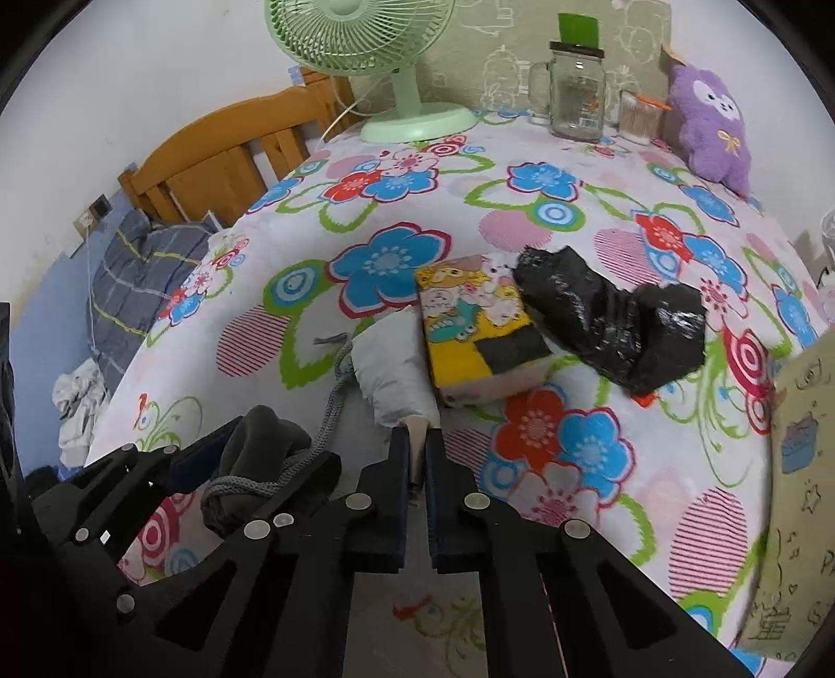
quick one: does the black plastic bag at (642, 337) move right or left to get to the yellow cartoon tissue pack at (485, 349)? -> Left.
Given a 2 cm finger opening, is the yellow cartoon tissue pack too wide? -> Yes.
